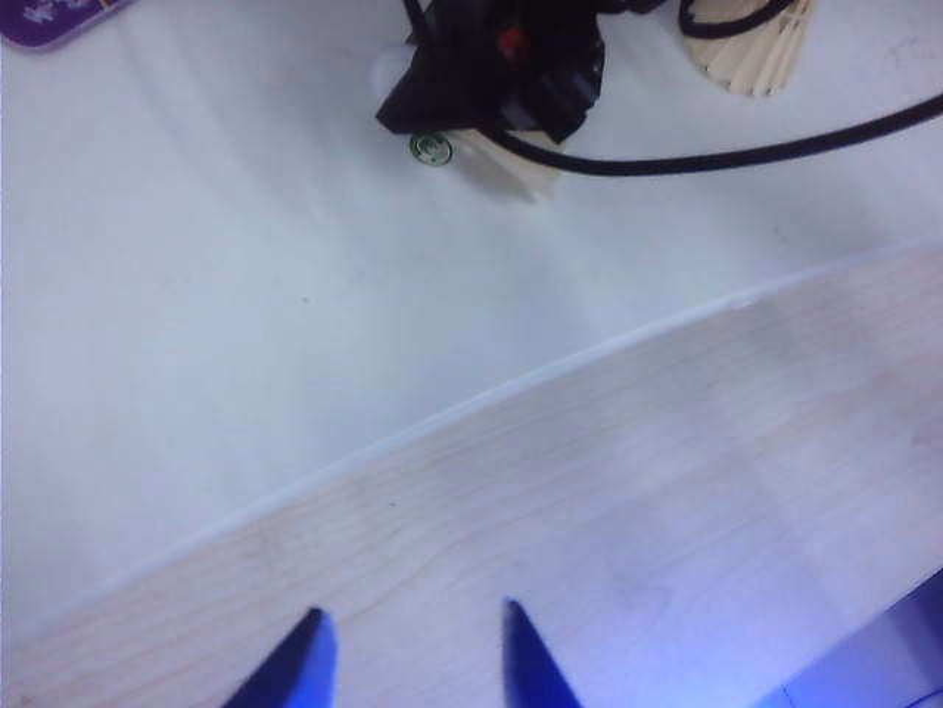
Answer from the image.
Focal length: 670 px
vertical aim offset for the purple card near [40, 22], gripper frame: 68 millimetres up
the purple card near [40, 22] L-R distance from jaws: 154 millimetres left
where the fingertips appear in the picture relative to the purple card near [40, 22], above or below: below
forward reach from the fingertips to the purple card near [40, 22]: 205 millimetres
